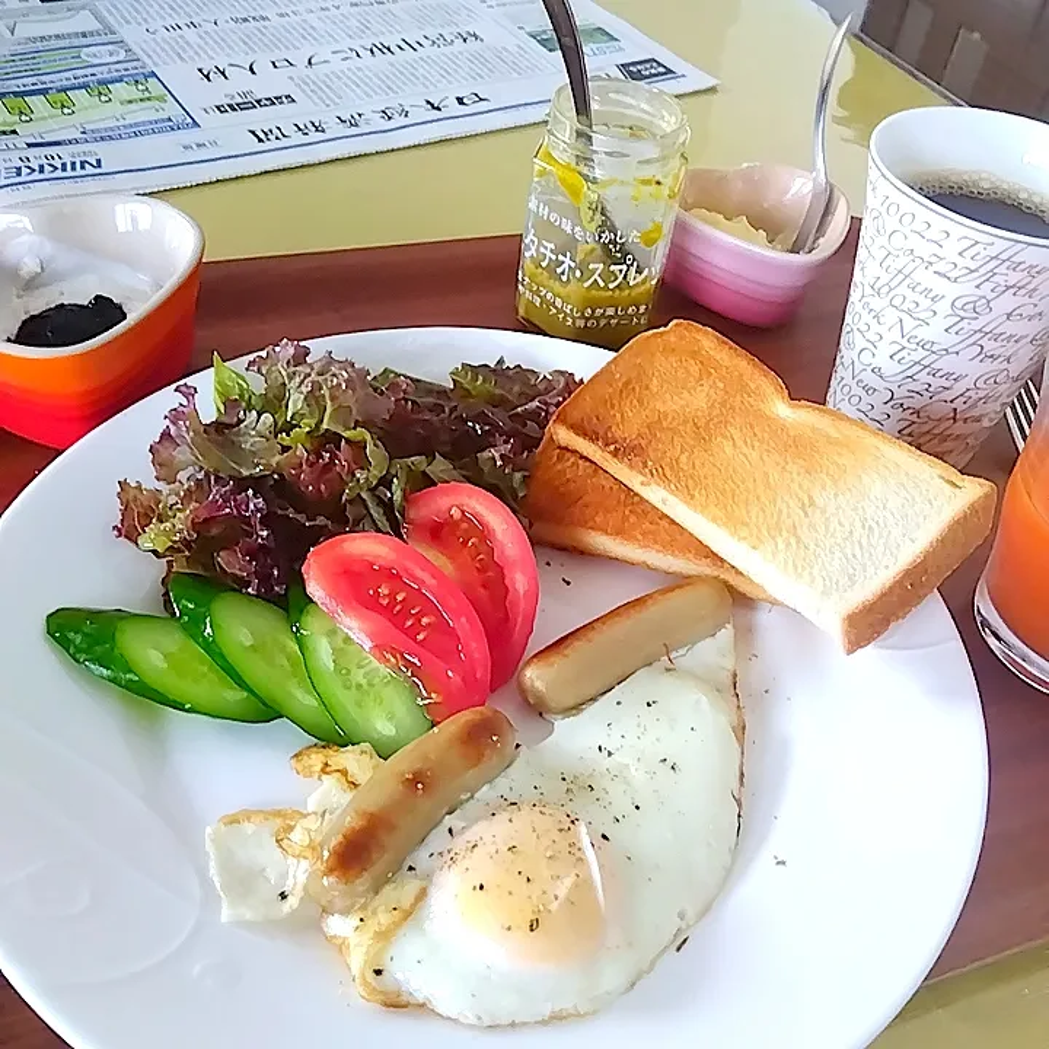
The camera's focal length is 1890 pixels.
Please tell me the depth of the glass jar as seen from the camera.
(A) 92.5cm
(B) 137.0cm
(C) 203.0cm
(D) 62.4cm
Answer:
D
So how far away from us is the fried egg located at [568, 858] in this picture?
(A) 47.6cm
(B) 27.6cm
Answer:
A
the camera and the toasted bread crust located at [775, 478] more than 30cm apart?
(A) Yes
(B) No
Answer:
A
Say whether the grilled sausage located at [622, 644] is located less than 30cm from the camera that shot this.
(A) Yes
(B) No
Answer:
B
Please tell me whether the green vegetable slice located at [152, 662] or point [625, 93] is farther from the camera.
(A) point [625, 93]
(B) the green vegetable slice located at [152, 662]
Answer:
A
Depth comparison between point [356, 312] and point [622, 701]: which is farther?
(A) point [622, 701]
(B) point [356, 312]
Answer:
B
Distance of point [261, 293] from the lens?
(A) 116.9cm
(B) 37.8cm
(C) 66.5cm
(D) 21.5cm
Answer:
C
